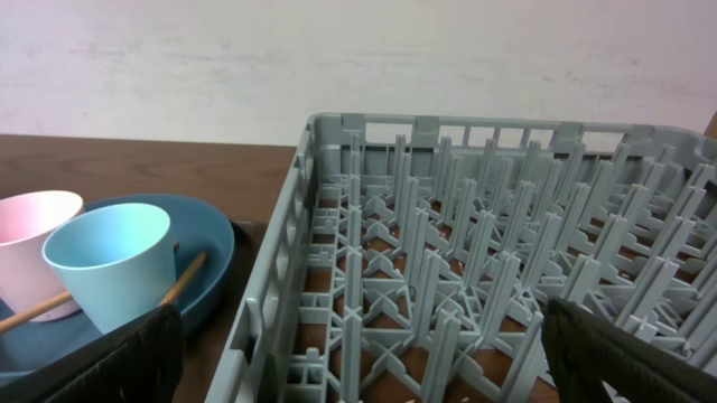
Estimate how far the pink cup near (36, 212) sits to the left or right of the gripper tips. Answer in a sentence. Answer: Measured sideways from the fingers, the position of the pink cup near (36, 212) is 0.261 metres to the left.
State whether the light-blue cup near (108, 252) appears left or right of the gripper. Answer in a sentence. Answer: Relative to my fingers, the light-blue cup near (108, 252) is on my left.
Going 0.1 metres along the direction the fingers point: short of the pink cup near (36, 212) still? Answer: yep
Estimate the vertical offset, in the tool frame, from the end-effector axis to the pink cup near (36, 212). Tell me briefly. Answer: Shift 0.060 metres down.
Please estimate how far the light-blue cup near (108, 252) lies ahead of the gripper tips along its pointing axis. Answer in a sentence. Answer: The forward distance from the fingertips along the approach axis to the light-blue cup near (108, 252) is 0.166 metres.
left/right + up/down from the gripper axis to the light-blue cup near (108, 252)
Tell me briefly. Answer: Go 0.194 metres to the left and 0.083 metres down.
